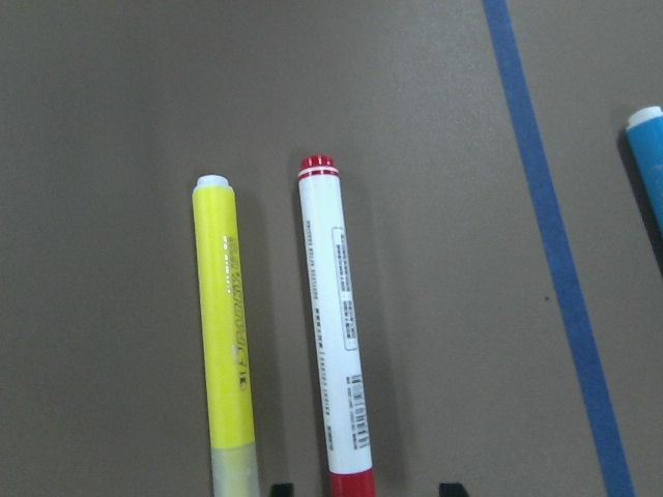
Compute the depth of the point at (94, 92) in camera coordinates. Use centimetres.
The depth is 19.3 centimetres.
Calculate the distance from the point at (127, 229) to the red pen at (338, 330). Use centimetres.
Roughly 9.0 centimetres.
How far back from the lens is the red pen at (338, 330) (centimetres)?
About 16.2 centimetres from the camera.
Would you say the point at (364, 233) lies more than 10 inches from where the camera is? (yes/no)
No.
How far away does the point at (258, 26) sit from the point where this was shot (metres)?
Looks like 0.198 metres.
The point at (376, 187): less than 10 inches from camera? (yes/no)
Yes.
